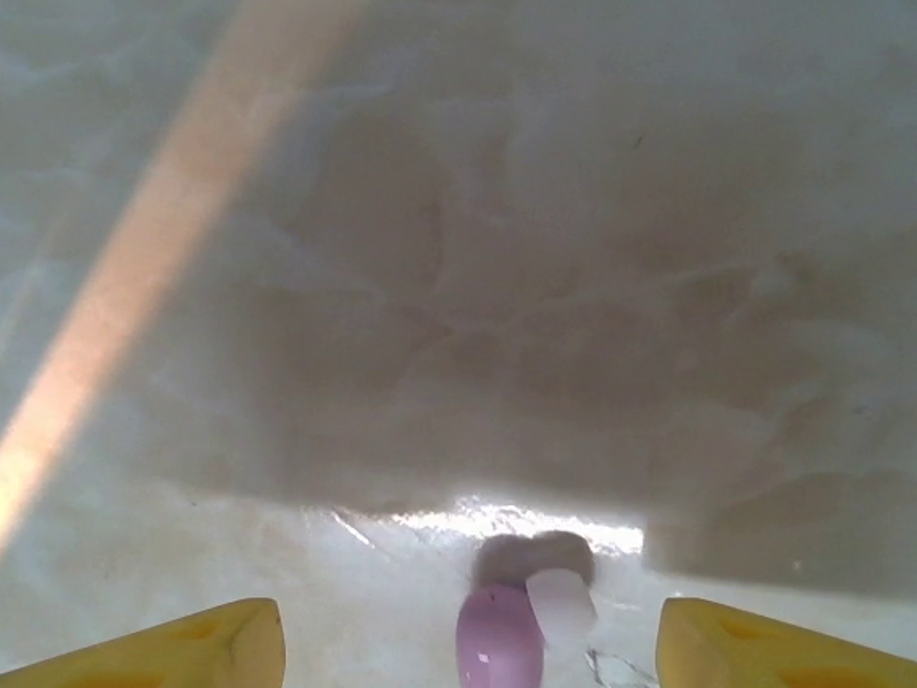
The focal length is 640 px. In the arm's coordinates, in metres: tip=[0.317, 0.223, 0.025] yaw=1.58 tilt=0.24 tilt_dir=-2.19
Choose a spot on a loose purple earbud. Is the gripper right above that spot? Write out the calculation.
Loose purple earbud: at (499, 646)
Where the gripper would land: (480, 597)
Gap right in the image ≈ 0.004 m
Gap up in the image ≈ -0.005 m
Image right, in the arm's axes = (cos(yaw), sin(yaw)) = (cos(1.58), sin(1.58)) = (-0.009, 1.000)
Image up, in the arm's axes = (-sin(yaw), cos(yaw)) = (-1.000, -0.009)
Move = gap right × image right + gap up × image up = 0.004 × (-0.009, 1.000) + (-0.005) × (-1.000, -0.009) = (0.005, 0.004) m
Goal = tip + move = (0.317, 0.223) + (0.005, 0.004) = (0.322, 0.227) m
Distance to move = √(0.005² + 0.004²) = 0.006 m
Lined up (within 0.02 m)? 0.006 < 0.02, so yes
